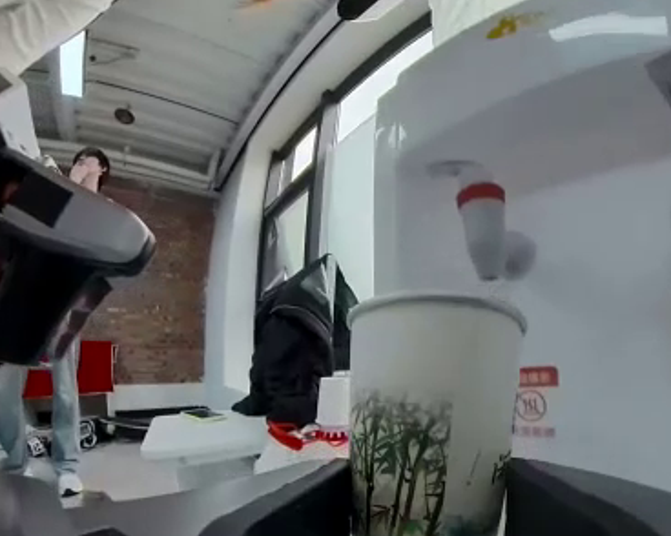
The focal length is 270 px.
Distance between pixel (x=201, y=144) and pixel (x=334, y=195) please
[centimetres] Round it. approximately 226 centimetres
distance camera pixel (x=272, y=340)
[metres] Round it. approximately 0.66 metres
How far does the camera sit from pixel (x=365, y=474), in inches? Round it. approximately 3 inches
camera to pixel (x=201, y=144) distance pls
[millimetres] approximately 3189 millimetres
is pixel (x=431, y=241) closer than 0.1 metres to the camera no
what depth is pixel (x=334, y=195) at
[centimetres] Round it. approximately 184 centimetres
